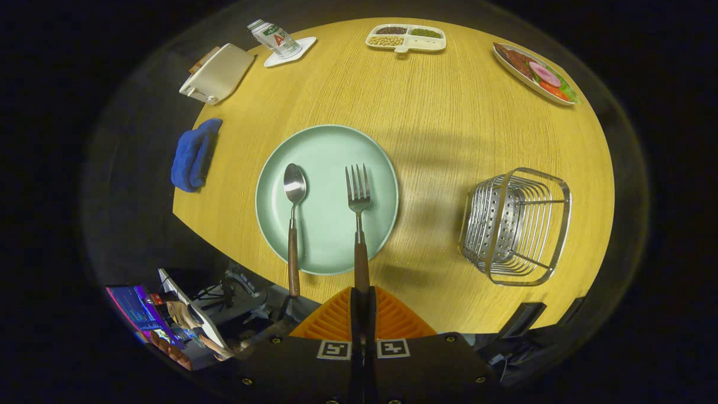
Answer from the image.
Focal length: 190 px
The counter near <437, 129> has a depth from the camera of 22.7 cm.
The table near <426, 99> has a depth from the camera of 23.3 cm.
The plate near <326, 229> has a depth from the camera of 25.9 cm.
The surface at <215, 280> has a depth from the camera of 128.8 cm.
